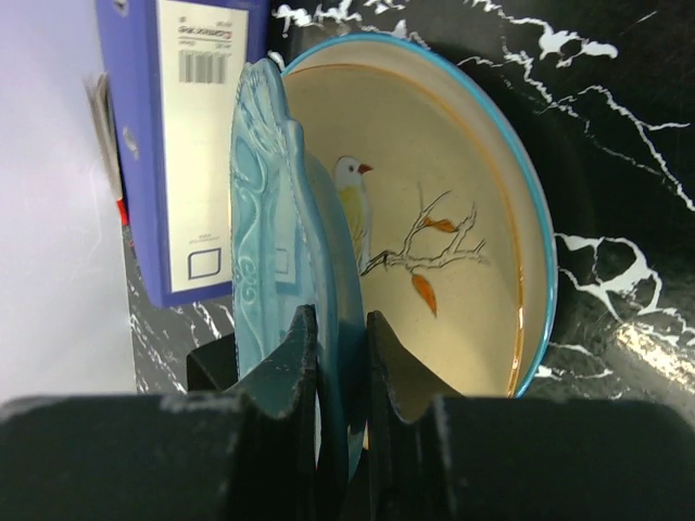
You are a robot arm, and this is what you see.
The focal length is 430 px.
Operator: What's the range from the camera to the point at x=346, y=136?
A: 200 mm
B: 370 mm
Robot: A: 200 mm
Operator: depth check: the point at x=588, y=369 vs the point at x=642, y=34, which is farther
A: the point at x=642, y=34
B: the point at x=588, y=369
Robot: B: the point at x=588, y=369
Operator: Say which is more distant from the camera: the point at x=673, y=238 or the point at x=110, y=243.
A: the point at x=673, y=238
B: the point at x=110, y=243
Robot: B: the point at x=110, y=243
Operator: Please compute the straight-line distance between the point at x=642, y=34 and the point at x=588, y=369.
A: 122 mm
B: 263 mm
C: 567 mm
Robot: A: 122 mm
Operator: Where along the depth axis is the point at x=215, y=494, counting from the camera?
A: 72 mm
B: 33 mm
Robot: B: 33 mm
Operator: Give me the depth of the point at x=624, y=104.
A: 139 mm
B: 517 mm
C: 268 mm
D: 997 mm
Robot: A: 139 mm
